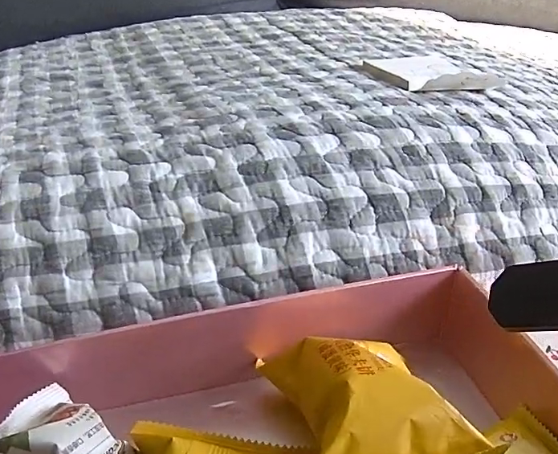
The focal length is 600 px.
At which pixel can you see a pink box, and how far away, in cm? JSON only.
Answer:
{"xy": [343, 316], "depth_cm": 28.0}

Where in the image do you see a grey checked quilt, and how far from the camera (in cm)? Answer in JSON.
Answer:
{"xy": [182, 148], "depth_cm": 35.3}

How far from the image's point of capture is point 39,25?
652 millimetres

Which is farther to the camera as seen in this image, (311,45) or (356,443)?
(311,45)

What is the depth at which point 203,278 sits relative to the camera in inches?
11.70

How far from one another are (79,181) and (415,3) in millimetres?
630

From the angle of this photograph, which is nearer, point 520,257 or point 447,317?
point 447,317

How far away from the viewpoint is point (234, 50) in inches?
21.98

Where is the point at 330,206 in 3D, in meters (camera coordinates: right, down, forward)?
(0.028, -0.012, 0.324)

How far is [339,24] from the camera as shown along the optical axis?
672 mm

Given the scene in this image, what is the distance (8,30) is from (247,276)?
1.715 feet

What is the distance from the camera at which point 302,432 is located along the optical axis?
251 millimetres

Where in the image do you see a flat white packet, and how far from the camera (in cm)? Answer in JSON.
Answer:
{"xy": [431, 73], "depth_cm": 46.5}

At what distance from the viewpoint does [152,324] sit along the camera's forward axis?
24.6 centimetres

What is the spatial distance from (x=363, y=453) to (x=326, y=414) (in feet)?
0.08

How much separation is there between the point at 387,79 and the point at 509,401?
28.4 cm

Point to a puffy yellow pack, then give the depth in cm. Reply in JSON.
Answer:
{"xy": [375, 421], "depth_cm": 18.4}

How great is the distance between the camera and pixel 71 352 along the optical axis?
9.32 inches

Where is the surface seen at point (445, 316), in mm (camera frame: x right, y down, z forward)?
(86, 43, 299)

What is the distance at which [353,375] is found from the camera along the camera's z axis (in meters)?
0.20

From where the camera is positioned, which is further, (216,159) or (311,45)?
(311,45)
